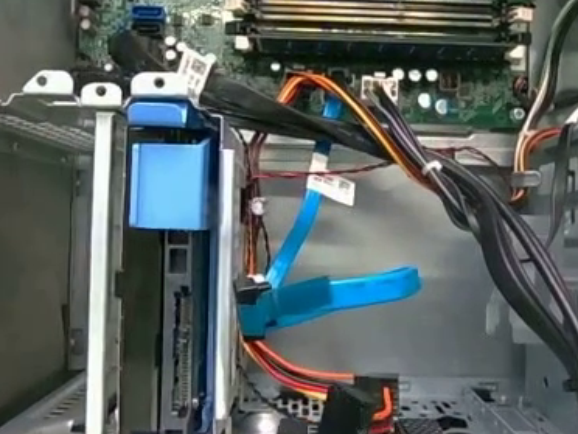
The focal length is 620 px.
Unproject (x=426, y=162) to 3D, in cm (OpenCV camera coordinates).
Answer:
(6.1, -2.4, 27.2)

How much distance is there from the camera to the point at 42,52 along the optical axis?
278mm

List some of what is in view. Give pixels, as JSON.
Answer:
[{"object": "flat blue cable", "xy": [334, 293]}, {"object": "small black plug", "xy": [348, 427]}]

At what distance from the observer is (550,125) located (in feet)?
1.10

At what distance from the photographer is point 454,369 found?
34.6 centimetres

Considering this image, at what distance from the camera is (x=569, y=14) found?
0.32 meters

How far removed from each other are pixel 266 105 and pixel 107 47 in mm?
94

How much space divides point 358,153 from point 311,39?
62 mm

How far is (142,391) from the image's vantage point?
19.6 centimetres

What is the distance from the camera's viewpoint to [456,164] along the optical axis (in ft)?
0.92

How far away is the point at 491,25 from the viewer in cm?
32.3

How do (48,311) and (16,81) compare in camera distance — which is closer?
(16,81)

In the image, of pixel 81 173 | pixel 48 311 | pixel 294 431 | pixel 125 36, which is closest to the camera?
pixel 294 431

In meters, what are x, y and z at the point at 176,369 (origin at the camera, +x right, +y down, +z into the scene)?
(-0.035, 0.048, 0.196)

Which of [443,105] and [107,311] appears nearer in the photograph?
[107,311]

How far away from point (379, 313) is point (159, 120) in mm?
202

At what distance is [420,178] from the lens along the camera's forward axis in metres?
0.28

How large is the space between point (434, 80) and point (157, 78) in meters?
0.18
